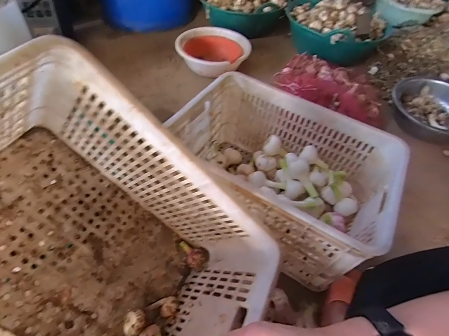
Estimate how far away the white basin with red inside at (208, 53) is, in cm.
125.2
